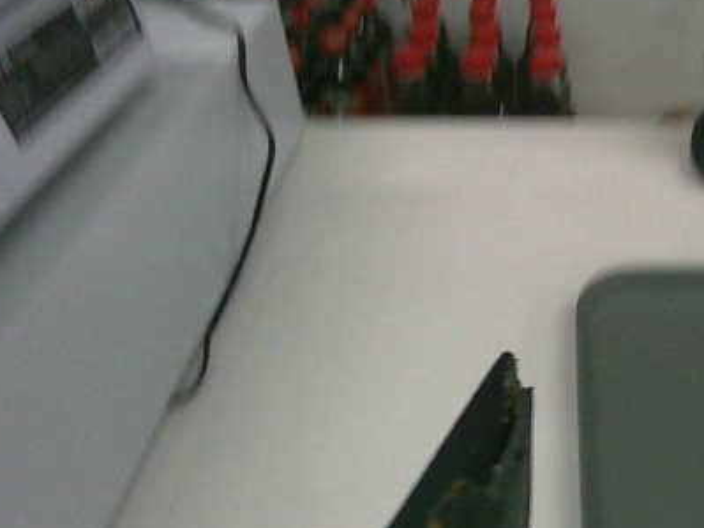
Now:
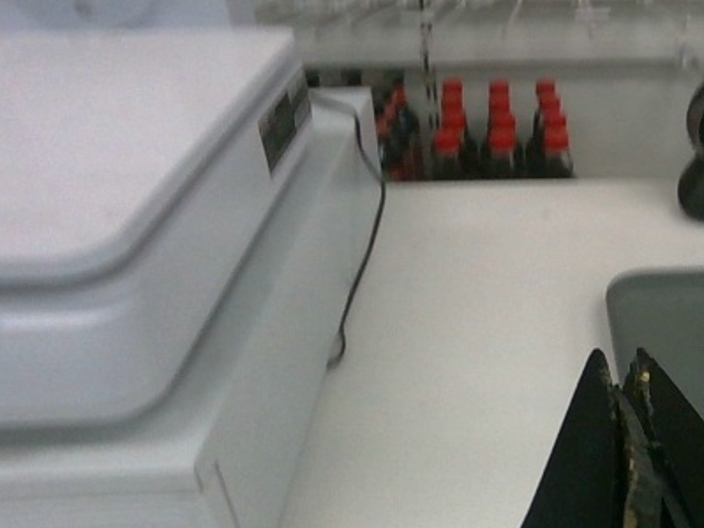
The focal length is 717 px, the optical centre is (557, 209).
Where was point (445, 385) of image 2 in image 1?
[335, 440]
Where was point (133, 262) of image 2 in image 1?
out of view
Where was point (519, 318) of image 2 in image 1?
[457, 330]
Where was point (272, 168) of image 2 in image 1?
[25, 131]
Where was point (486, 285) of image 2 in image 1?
[419, 274]
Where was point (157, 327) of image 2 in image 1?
out of view
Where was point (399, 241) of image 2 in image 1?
[316, 203]
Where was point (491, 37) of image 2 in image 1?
out of view
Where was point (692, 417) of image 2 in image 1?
on the gripper
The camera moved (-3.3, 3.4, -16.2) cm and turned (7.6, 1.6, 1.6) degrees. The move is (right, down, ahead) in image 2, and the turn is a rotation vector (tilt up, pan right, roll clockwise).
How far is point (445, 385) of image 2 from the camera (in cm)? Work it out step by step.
In image 1: (335, 440)
Lens distortion: small
Without the rotation = (335, 440) rotated by (-7.6, -1.6, -1.6) degrees = (308, 560)
Parallax in y = 560 − 385 = 175 px
Pixels from centre = 560 − 209 = 351 px
Depth = (focal length × move down − pixels from centre × move ahead) / parallax = (717 × 3.4 − 351 × (-16.2)) / 175 = (2437.8 − (-5686.2)) / 175 = 8124 / 175 = 46.4 cm
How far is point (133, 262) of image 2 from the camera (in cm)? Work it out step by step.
In image 1: out of view, so can't triangulate
Estimated depth ≈ 25.9 cm
